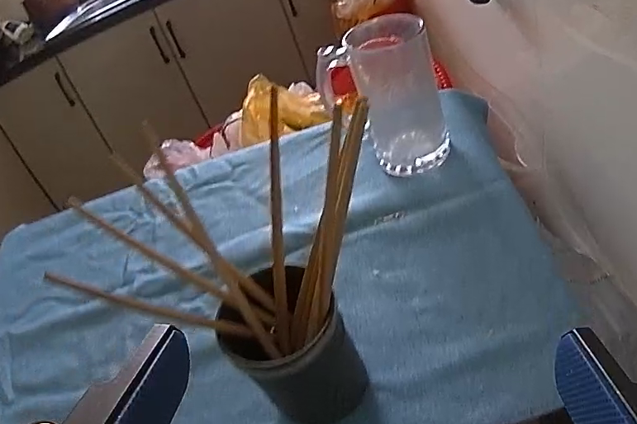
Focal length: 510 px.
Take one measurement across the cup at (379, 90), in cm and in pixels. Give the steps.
Actual size ≈ 16.6 cm
Edge pixels: (365, 22), (398, 176)
Size in pixels = sqrt((398 - 365)^2 + (176 - 22)^2) = 157 px
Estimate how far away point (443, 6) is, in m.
0.963
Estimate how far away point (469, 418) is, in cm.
32.1
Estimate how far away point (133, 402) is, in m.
0.082
